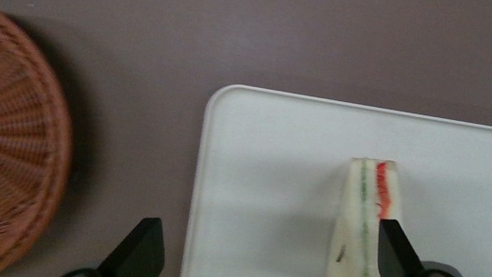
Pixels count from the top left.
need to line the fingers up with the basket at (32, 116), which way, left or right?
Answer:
left
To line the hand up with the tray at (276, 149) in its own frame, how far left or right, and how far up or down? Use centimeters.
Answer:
left: 1.4, down: 3.3
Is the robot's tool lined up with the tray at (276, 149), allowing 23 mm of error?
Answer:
No.
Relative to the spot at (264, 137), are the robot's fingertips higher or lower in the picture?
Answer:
Lower.
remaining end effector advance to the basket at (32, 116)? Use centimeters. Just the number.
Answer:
22.3
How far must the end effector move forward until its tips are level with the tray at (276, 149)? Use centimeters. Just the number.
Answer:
23.4
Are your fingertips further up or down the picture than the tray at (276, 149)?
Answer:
Down.
